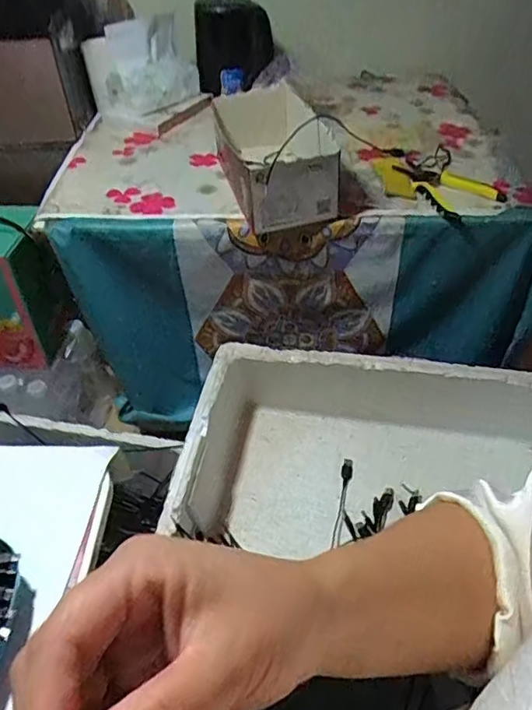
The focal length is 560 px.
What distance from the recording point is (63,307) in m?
1.012

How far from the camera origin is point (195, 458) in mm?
749

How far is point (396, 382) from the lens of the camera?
2.684 feet

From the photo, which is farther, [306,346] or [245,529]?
[306,346]

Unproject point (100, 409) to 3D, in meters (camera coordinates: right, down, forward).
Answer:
(-0.339, 0.111, 1.147)

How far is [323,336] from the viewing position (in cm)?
91.0

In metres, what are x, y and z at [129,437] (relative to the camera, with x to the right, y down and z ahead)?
(-0.218, 0.132, 0.893)

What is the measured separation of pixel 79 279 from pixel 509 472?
71.0 centimetres

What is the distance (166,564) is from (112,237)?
63.9 cm

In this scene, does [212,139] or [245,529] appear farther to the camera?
[212,139]

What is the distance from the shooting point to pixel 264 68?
0.960 metres

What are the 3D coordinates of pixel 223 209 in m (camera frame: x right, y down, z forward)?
(-0.059, -0.204, 0.785)

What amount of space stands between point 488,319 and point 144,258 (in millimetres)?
568

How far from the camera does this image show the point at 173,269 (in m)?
0.814

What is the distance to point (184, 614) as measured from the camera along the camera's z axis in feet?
0.657

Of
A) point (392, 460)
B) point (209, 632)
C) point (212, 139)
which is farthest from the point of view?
point (212, 139)

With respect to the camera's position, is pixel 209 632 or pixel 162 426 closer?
pixel 209 632

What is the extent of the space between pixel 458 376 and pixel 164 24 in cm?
77.3

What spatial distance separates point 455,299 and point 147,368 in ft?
1.686

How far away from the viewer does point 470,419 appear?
84.7 cm

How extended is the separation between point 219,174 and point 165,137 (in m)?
0.170

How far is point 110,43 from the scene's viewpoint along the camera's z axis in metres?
0.925

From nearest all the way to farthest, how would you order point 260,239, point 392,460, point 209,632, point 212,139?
point 209,632
point 260,239
point 392,460
point 212,139
